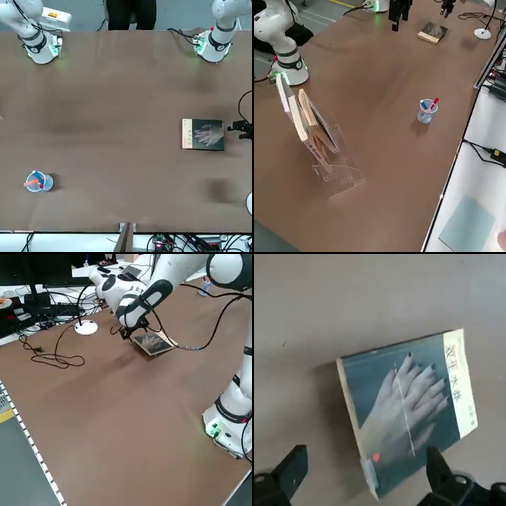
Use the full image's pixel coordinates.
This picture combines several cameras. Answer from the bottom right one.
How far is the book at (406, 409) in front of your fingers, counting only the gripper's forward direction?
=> ~10.0 centimetres
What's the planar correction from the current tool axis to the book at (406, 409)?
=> right 4.1 centimetres, up 0.6 centimetres
